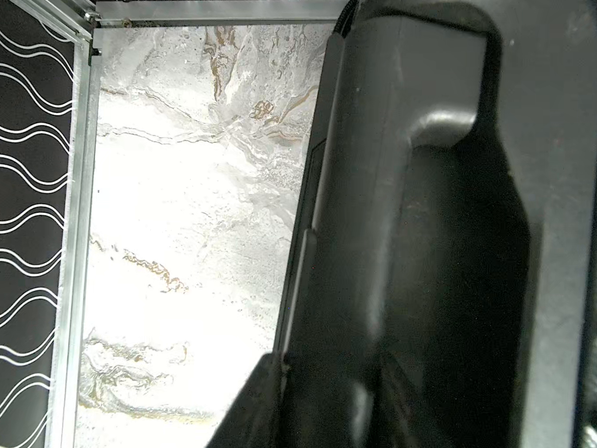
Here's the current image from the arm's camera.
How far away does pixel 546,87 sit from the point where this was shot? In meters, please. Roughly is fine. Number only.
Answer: 0.07
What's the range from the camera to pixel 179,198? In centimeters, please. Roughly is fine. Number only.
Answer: 30
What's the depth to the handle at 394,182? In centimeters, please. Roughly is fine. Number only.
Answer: 8
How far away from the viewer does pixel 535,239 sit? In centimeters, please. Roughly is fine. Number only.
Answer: 7
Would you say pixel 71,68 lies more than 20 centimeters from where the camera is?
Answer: Yes.
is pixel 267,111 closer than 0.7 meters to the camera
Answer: Yes.
